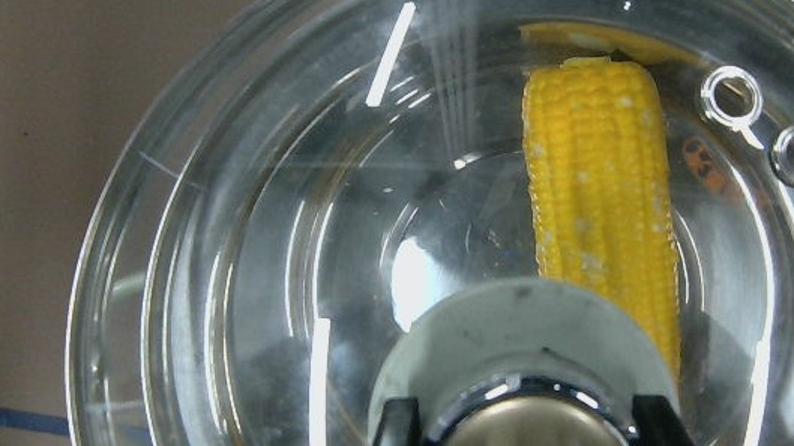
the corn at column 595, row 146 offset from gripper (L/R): Right: 3 cm.
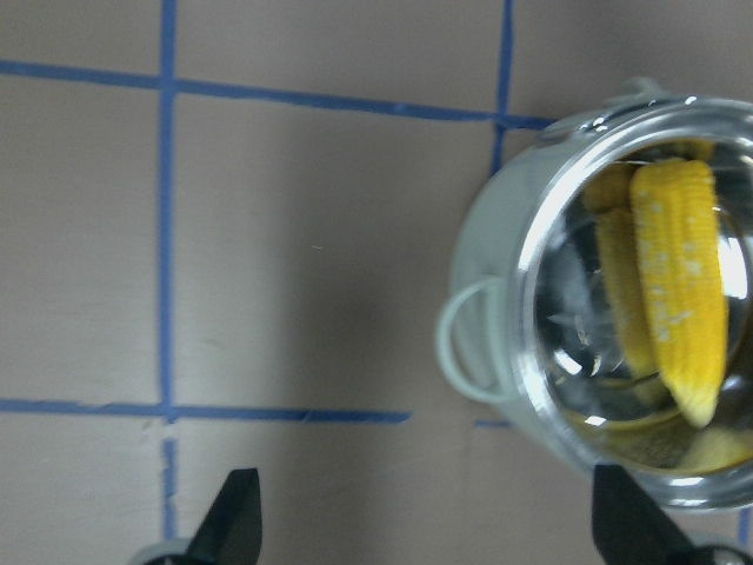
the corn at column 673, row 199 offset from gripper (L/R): Right: 17 cm.
